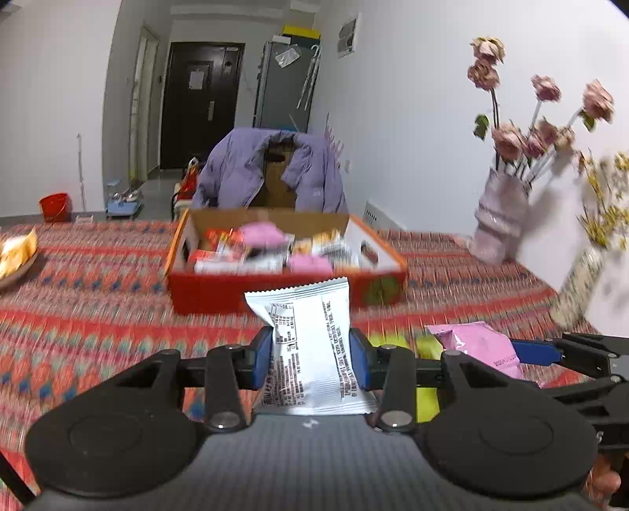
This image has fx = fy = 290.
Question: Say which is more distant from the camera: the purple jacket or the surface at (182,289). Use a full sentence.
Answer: Of the purple jacket and the surface at (182,289), the more remote from the camera is the purple jacket.

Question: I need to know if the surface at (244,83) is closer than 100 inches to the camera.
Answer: No.

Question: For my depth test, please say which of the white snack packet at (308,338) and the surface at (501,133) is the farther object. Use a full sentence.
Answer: Of the pair the white snack packet at (308,338) and the surface at (501,133), the one farther out is the surface at (501,133).

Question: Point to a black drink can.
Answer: I don't see the black drink can anywhere in the frame.

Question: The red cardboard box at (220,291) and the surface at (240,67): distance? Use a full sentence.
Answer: From the red cardboard box at (220,291) to the surface at (240,67) it is 183.6 inches.

